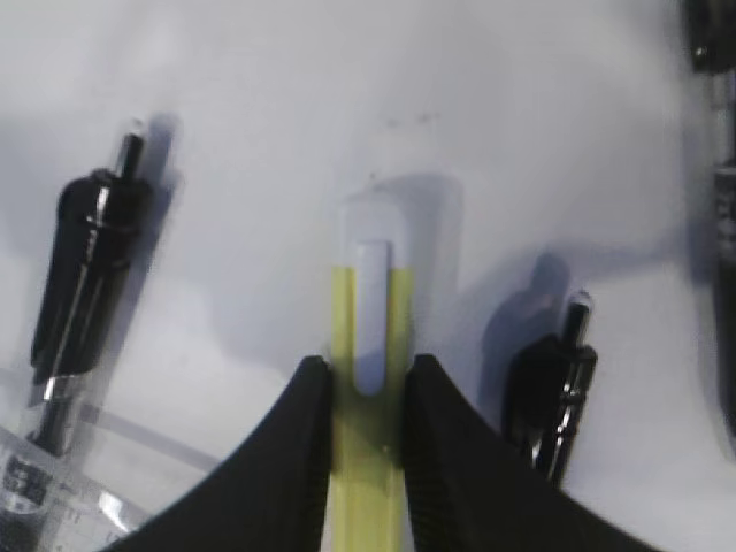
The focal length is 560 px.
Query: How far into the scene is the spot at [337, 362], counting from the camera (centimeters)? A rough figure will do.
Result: Approximately 11 centimeters.
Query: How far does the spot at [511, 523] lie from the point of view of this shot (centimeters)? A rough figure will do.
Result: Approximately 6 centimeters.
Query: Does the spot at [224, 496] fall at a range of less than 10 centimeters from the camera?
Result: Yes.
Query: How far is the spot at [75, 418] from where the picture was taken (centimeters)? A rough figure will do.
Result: Approximately 13 centimeters.
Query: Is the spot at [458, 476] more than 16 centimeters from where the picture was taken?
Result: No.
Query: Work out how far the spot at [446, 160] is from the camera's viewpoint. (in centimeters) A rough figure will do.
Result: Approximately 11 centimeters.
